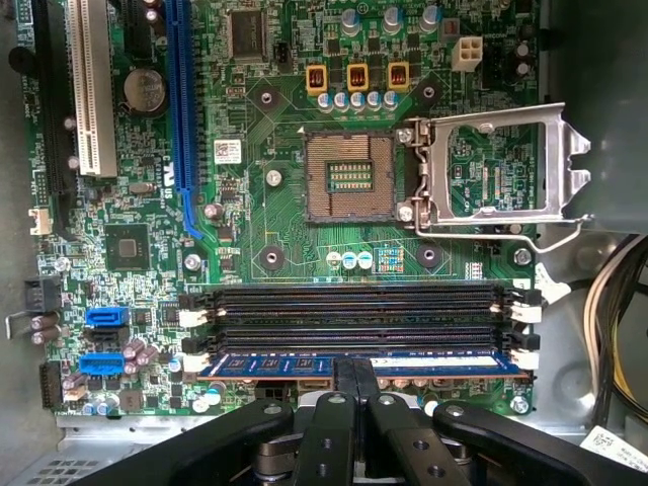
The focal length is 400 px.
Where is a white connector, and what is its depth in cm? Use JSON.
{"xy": [97, 41], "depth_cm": 17.8}
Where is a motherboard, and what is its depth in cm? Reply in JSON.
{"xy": [228, 171], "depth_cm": 19.2}
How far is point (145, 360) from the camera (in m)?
0.190
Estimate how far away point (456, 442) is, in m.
0.102
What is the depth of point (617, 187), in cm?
14.3
